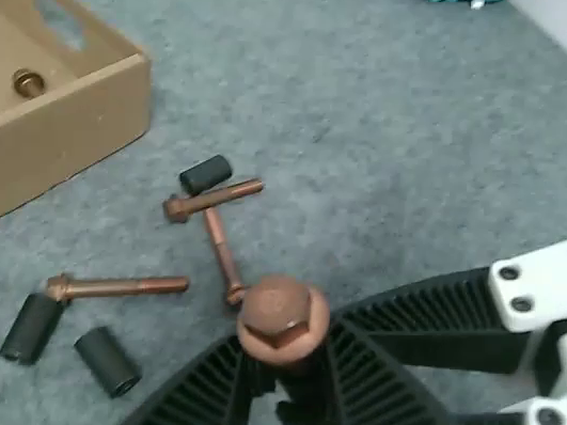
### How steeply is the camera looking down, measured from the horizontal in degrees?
51°

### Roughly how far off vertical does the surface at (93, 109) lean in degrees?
1°

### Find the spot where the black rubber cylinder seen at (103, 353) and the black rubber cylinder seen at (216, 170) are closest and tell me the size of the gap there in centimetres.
11.0 centimetres

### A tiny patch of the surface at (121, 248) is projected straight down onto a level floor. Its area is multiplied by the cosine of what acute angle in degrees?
0°

